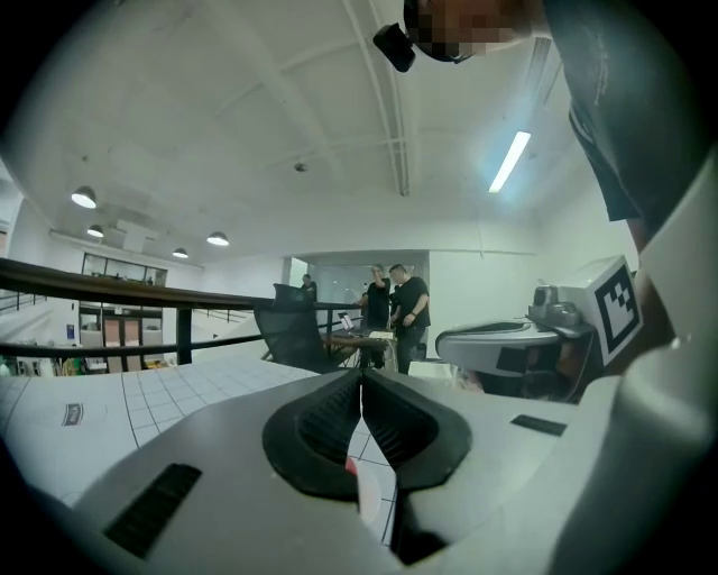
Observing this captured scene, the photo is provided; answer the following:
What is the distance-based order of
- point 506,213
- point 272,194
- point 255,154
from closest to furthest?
point 255,154 → point 506,213 → point 272,194

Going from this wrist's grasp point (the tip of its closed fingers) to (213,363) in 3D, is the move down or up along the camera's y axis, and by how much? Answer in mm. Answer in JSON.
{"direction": "down", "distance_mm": 236}

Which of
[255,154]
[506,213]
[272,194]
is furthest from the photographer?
[272,194]

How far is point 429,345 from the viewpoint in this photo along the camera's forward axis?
9.357ft

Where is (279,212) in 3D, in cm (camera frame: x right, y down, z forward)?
(-197.3, -179.1, 372.7)

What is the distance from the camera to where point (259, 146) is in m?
2.059

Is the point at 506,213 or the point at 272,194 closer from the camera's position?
the point at 506,213

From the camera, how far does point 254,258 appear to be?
395.4cm

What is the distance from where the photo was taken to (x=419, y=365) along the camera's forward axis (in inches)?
60.88

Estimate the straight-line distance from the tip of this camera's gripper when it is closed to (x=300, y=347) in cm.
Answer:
93.8

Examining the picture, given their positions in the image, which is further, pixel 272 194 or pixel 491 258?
pixel 272 194

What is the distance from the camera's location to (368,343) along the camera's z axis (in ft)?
3.853

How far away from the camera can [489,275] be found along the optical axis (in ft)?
8.682

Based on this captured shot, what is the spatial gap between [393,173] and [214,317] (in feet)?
20.289

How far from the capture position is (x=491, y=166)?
206.7 centimetres

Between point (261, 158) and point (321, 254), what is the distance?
7.119 feet

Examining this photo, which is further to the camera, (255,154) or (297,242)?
(297,242)

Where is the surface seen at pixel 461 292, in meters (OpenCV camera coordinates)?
(1.798, 0.116, 2.765)

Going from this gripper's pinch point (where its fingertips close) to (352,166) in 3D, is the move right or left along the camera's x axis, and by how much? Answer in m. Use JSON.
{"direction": "left", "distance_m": 0.151}

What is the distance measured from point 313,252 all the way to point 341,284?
1676mm

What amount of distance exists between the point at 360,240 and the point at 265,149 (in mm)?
2371

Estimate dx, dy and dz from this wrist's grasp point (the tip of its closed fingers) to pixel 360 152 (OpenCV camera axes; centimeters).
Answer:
(-0.9, -224.7, 224.5)

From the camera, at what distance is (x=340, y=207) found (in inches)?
132.79

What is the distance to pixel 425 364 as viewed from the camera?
1.567 meters

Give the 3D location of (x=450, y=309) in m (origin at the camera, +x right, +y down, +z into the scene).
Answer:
(1.594, 0.416, 2.799)

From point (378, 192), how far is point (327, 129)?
158.2cm

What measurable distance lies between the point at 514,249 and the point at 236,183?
18.740 ft
